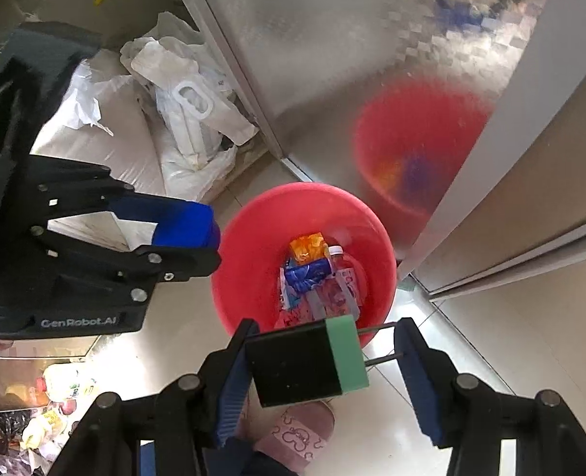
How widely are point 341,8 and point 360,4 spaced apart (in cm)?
1.6

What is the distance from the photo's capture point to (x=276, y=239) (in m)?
0.429

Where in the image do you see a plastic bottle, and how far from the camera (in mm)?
(345, 263), 466 mm

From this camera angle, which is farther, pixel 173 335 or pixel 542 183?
pixel 173 335

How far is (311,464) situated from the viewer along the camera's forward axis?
459 millimetres

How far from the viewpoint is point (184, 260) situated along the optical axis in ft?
0.442

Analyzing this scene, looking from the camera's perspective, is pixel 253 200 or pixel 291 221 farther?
pixel 291 221

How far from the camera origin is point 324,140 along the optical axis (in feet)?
0.988

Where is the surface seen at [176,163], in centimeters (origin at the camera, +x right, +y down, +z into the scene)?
(-20.9, -13.2, 47.6)

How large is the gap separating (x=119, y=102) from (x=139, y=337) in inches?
20.32

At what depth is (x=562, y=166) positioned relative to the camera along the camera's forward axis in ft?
0.239

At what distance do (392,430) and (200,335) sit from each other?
1.406 ft

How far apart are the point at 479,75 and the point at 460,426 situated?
4.65 inches

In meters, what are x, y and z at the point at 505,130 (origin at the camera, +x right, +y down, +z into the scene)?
(0.086, -0.046, 0.090)

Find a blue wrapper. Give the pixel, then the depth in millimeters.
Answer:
(307, 276), 450 millimeters

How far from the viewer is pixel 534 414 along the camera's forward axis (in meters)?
0.043

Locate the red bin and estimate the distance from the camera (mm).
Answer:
(239, 266), 380 mm

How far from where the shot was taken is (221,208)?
0.605m

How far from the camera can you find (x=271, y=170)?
592mm

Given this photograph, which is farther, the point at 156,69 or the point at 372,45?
the point at 156,69
